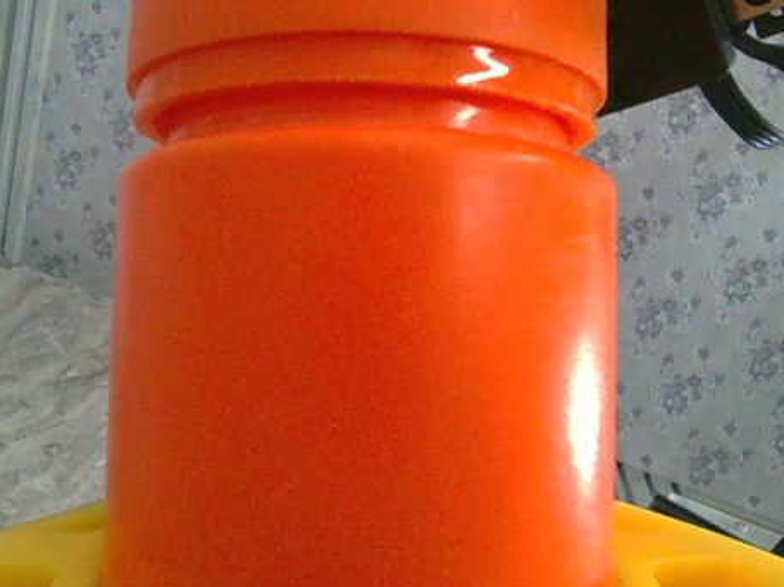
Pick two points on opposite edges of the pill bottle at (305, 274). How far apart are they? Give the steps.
True size ~ 4.6 cm
Edge pixels: (115, 272), (615, 279)
Apparent size = sqrt((615 - 115)**2 + (279 - 272)**2) = 500 px
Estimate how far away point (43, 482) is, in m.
0.452
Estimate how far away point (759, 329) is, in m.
0.643
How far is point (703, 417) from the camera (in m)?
0.681
